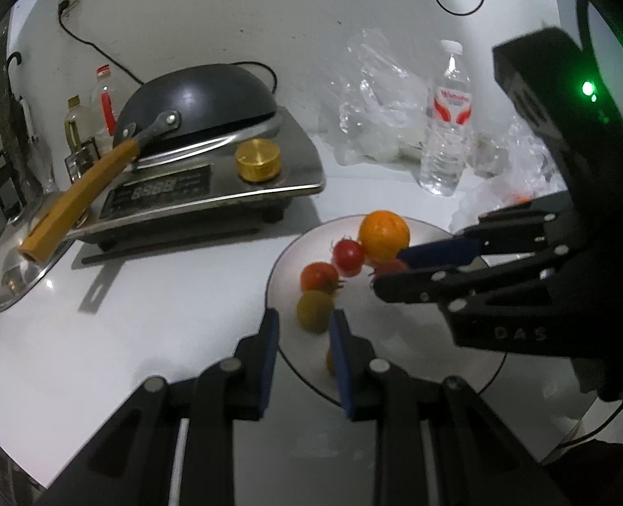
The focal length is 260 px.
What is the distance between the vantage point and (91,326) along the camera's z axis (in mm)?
167

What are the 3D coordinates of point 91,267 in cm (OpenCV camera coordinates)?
(-27.5, 1.7, 23.1)

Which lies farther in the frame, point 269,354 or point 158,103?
point 158,103

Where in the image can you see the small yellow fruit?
(329,362)

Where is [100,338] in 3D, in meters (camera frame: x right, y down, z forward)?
(-0.187, 0.076, 0.159)

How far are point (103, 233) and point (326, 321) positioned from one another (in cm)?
25.8

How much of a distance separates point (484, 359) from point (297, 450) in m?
0.127

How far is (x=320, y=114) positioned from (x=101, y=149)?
0.534m

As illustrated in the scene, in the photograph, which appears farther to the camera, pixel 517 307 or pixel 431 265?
pixel 431 265

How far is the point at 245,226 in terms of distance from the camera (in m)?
0.269

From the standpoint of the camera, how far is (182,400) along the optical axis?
63mm

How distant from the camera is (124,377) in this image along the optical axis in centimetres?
13.6

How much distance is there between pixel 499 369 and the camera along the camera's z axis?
108 mm

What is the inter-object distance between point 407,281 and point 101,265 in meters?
0.323

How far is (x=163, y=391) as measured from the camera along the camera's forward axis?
61 mm

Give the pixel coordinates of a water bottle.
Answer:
(447, 123)

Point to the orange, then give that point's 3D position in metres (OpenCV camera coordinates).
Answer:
(383, 235), at (0.056, -0.013, 0.190)

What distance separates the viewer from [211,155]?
0.794 feet

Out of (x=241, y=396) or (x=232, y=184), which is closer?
(x=241, y=396)

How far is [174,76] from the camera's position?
26.5 centimetres
